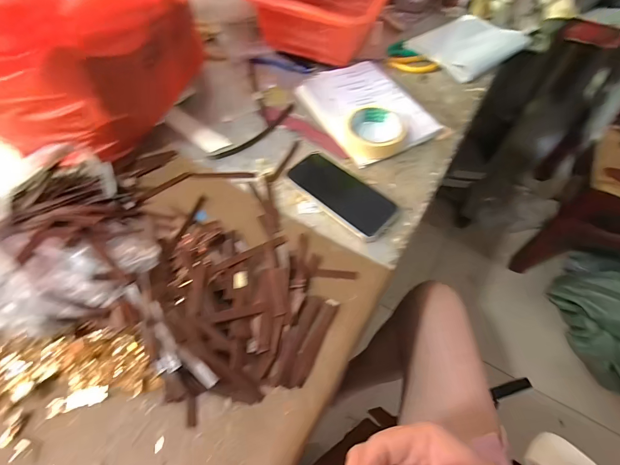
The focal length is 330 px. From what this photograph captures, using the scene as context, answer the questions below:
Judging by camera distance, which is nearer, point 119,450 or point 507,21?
point 119,450

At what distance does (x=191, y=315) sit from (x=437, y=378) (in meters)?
0.395

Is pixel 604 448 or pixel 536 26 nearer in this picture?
pixel 536 26

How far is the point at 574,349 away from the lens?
105.8 cm

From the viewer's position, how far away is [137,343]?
0.327 meters

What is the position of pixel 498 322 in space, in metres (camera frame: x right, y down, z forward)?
(0.713, 0.342, 1.252)

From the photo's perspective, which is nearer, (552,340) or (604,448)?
(604,448)

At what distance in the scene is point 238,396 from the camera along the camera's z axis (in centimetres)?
31.7

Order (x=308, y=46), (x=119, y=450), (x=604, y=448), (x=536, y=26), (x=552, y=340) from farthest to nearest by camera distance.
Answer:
(x=552, y=340), (x=604, y=448), (x=536, y=26), (x=308, y=46), (x=119, y=450)

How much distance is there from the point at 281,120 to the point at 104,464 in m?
0.485

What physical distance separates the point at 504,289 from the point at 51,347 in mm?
1318

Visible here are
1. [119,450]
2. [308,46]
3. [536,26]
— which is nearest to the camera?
[119,450]

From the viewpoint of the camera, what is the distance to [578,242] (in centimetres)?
108.2

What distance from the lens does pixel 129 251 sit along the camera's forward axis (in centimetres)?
36.4

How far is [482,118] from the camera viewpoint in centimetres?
129.3

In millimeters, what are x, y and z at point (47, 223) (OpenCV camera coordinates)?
(-299, -10, 378)

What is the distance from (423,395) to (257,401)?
1.043ft

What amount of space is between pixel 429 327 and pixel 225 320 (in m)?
0.360

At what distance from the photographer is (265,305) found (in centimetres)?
35.8

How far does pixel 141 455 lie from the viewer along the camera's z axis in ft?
0.971

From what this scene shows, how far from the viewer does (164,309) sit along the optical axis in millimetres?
332

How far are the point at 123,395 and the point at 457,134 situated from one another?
22.30 inches

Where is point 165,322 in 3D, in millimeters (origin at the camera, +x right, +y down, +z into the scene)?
(-142, 89, 325)
